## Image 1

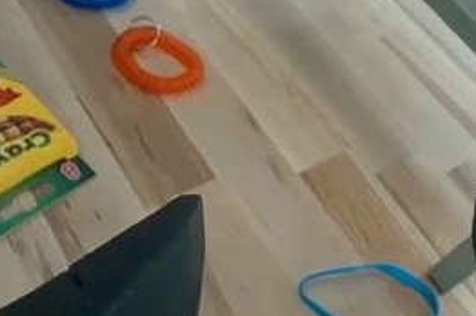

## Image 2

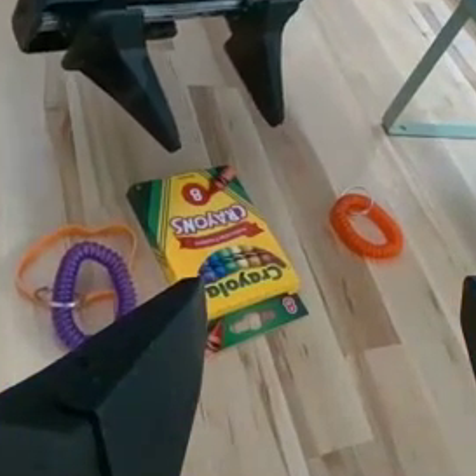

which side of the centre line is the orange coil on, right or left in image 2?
right
